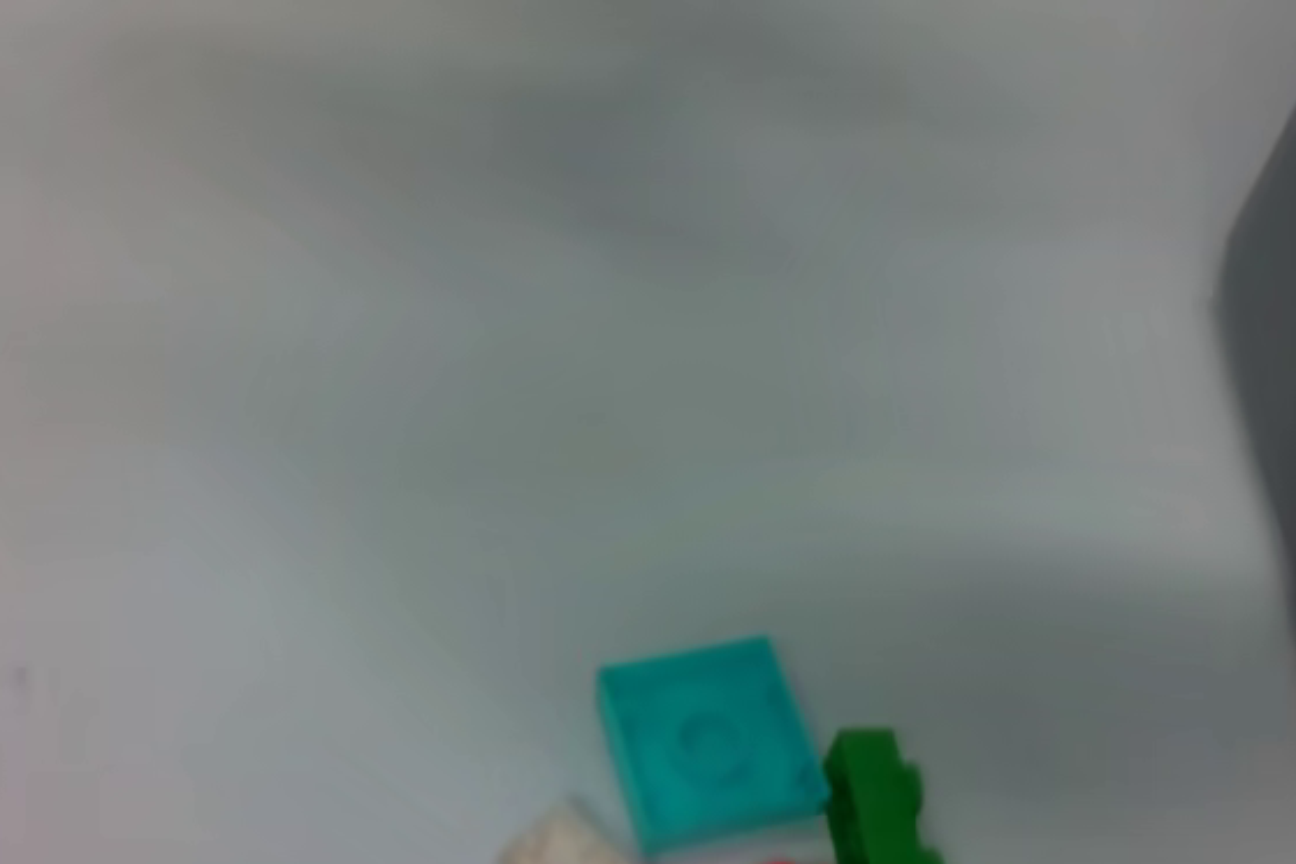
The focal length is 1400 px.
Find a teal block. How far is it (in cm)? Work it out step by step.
Location: (710, 737)
Edges: (614, 765), (803, 718)
Size in the image = sqrt((803 - 614)^2 + (765 - 718)^2) = 195 px
Real size ≈ 3.3 cm
Distance from the camera = focal length * real size / size in the image = 1400 * 3.3 / 195 = 23.7 cm
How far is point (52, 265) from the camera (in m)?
0.29
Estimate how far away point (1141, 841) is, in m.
0.24
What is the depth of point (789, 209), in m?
0.33
